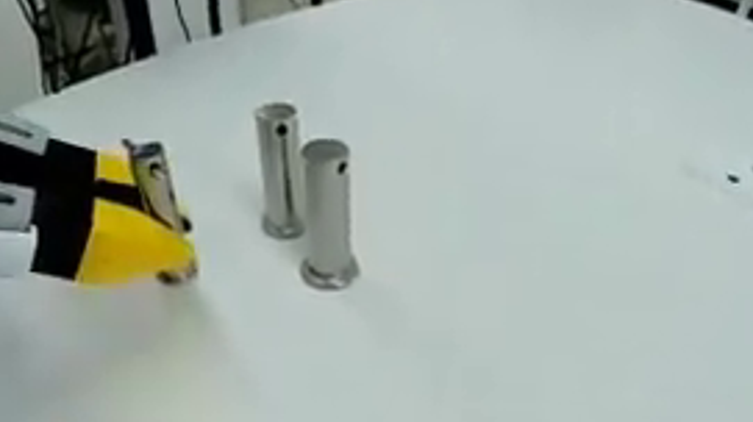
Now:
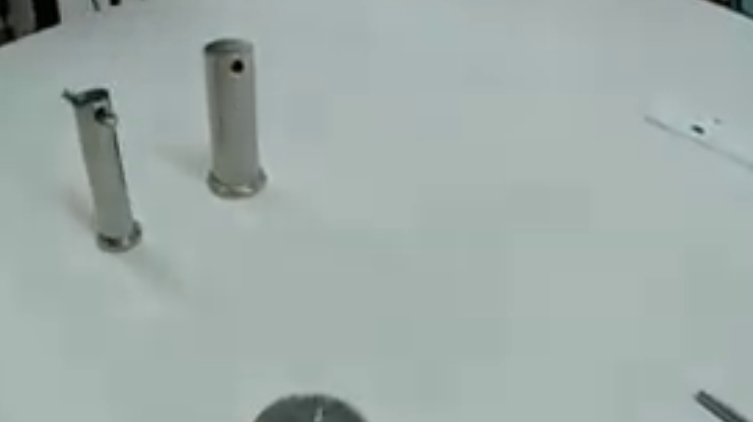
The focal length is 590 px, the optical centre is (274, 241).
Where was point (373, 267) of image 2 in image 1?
[385, 306]
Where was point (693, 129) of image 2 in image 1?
[730, 178]
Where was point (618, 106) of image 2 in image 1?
[656, 154]
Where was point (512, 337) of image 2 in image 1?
[493, 375]
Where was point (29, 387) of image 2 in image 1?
[93, 385]
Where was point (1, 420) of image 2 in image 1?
[68, 409]
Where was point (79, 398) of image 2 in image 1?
[131, 397]
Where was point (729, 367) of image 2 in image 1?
[699, 419]
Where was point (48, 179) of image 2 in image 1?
hidden
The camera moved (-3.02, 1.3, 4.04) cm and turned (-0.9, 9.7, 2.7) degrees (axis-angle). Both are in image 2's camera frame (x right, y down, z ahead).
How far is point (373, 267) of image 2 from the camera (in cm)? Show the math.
Same point in image 1: (385, 306)
Lens distortion: small
Corrected for the turn = (385, 306) rotated by (0.9, -9.7, -2.7) degrees = (286, 293)
Shift in x = 286 - 373 = -87 px
Pixels from centre = 286 - 274 = 12 px
Depth = (focal length * move right - pixels from centre * move ahead) / shift = (590 * (-3.02) - 12 * 4.04) / (-87) = (-1781.8 - 48.48) / (-87) = -1830.28 / (-87) = 21.0 cm
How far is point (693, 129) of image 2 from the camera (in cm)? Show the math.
Same point in image 1: (730, 178)
Lens distortion: too large to triangulate
Depth by eye: about 30.9 cm
